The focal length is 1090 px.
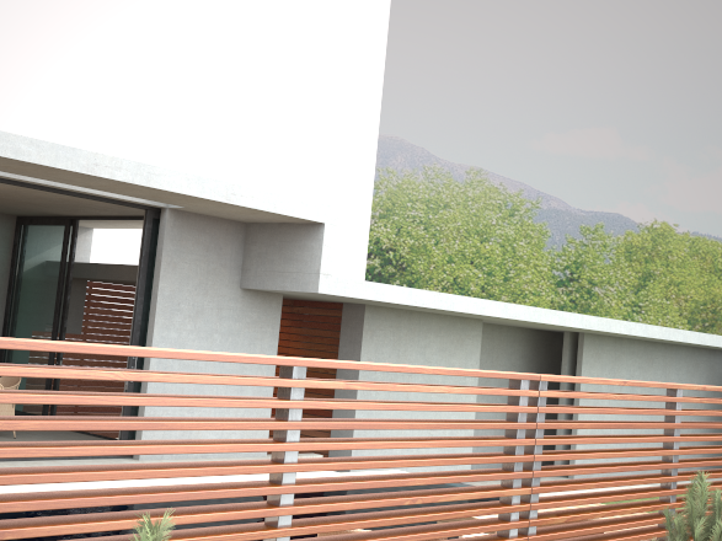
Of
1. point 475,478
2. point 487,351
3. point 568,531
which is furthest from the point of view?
point 487,351

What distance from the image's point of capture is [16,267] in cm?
1773

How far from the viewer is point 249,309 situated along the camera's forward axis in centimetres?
1533

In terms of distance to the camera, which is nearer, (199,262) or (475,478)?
(475,478)

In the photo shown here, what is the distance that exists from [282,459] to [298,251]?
10.1 m

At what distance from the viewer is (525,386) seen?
19.1 ft

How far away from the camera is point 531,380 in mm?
5980

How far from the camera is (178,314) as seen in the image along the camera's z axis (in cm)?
1437

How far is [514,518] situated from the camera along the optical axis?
5789 millimetres

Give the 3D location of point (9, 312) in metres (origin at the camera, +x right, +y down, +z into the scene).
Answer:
(-5.75, 0.69, 17.70)

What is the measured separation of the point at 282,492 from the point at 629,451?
119 inches

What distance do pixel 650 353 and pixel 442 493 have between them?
20.5 metres

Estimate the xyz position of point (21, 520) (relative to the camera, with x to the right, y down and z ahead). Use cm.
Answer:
(-113, 83, 363)

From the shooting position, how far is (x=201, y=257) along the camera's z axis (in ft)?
48.0

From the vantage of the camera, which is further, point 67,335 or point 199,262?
point 67,335

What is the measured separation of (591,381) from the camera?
20.7 ft

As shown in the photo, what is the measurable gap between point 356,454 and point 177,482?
5.20 metres

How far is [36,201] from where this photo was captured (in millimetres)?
14941

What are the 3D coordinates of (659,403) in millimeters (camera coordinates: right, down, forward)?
(6868, 3060, 25297)

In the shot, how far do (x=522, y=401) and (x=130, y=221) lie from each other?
39.5 ft

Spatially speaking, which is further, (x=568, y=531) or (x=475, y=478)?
(x=568, y=531)

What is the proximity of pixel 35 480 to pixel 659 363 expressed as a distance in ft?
76.0

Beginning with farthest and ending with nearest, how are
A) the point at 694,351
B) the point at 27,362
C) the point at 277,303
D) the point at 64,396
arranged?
the point at 694,351 → the point at 27,362 → the point at 277,303 → the point at 64,396
